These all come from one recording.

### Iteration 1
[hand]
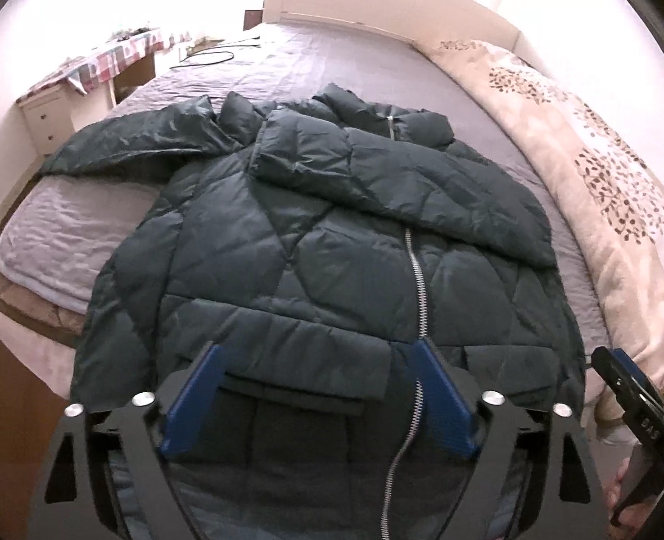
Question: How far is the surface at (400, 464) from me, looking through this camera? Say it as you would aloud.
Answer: fifteen centimetres


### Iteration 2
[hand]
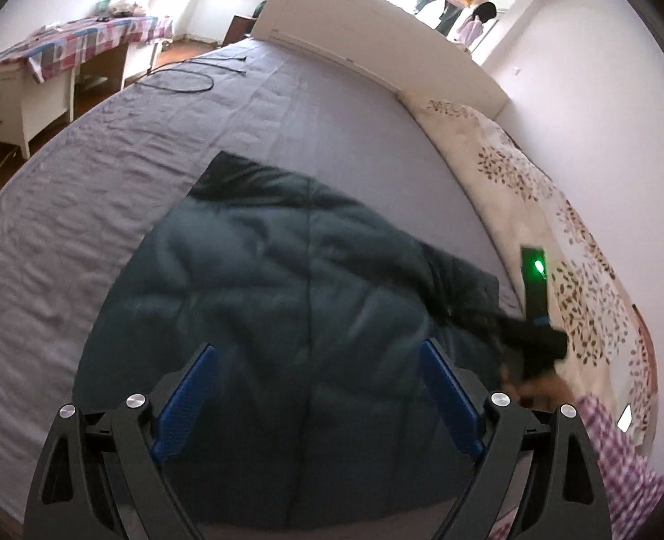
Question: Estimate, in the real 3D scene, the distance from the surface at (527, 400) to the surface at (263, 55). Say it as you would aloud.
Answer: one hundred twenty-one centimetres


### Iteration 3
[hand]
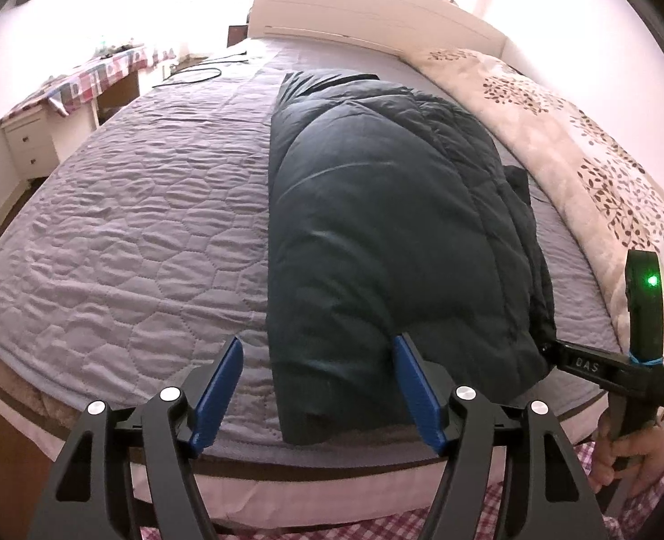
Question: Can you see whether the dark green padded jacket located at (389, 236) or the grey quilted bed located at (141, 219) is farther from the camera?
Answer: the grey quilted bed

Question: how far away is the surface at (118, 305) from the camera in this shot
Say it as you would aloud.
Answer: seventeen centimetres

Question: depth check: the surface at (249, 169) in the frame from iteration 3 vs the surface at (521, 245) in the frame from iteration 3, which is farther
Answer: the surface at (249, 169) in the frame from iteration 3


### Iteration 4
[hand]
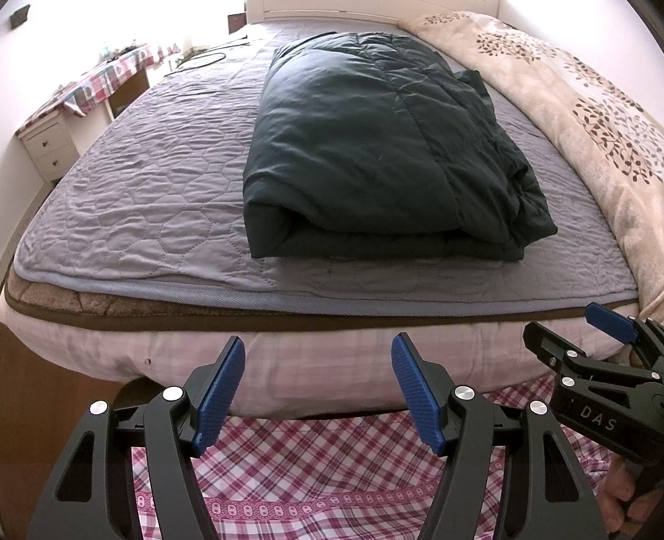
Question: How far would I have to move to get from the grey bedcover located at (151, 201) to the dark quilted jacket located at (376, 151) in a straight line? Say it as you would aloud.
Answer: twenty-three centimetres

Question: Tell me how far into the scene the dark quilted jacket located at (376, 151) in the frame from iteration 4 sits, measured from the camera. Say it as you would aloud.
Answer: seventeen centimetres

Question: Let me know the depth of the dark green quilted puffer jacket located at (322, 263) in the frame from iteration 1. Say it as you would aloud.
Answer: twenty centimetres

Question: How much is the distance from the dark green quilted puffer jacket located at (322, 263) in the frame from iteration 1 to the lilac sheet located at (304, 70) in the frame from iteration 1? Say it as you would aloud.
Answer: sixty centimetres

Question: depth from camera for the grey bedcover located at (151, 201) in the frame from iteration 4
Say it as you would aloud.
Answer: twenty-four centimetres

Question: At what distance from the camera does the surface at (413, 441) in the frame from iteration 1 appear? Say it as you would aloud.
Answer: sixteen centimetres

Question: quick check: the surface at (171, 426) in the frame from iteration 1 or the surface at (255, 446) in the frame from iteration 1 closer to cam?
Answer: the surface at (171, 426) in the frame from iteration 1

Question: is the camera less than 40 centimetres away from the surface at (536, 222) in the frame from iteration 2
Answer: no

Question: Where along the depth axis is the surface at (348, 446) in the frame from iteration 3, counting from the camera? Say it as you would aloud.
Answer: sixteen centimetres

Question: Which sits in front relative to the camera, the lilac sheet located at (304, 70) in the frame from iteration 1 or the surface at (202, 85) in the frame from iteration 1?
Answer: the surface at (202, 85) in the frame from iteration 1

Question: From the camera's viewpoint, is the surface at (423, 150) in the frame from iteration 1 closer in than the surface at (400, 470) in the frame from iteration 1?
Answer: no

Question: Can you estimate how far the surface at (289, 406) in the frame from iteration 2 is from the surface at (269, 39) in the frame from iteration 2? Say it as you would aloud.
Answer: one hundred sixty-four centimetres

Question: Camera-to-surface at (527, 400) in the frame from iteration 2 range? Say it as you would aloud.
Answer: nineteen centimetres

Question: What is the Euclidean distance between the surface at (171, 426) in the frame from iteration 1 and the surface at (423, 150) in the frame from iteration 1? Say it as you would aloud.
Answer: thirty-eight centimetres

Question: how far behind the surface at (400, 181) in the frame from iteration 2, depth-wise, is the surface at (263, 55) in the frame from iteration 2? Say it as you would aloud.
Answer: twenty-three centimetres

